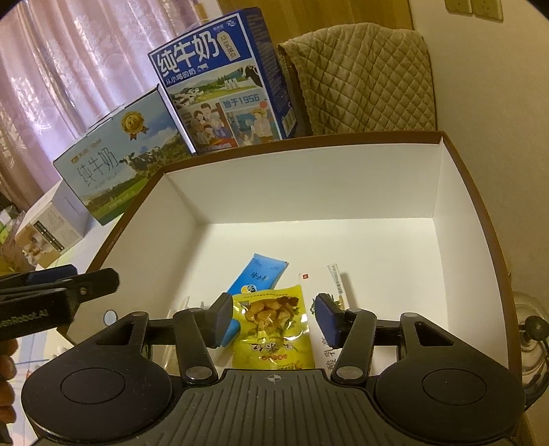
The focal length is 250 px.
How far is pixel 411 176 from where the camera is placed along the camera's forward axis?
0.775 feet

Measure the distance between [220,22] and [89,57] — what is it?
119.9 cm

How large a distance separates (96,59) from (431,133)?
1.53 meters

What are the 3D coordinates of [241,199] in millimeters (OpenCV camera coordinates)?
(-41, -49, 329)

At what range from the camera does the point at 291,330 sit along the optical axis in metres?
0.23

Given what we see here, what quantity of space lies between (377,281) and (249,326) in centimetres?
13.7

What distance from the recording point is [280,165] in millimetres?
272

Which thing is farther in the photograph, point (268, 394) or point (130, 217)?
point (130, 217)

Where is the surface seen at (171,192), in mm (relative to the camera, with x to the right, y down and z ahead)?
(-142, -63, 335)

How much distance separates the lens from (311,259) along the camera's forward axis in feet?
0.95

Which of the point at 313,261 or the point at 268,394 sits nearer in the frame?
the point at 268,394

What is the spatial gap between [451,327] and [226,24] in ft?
1.67

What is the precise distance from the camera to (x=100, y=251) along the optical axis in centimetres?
23.0

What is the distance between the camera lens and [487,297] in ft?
0.38

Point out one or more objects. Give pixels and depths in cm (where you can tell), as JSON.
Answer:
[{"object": "blue sachet", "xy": [261, 272], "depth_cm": 29.5}, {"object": "box", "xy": [309, 184], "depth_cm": 28.3}, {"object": "white carton", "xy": [326, 291]}, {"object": "yellow snack pack", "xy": [271, 329], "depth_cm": 23.1}]

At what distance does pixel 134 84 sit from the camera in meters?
1.07

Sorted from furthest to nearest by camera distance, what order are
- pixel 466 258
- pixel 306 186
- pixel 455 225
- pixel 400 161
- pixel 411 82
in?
pixel 411 82 > pixel 306 186 > pixel 400 161 > pixel 455 225 > pixel 466 258

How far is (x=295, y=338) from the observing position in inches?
8.71
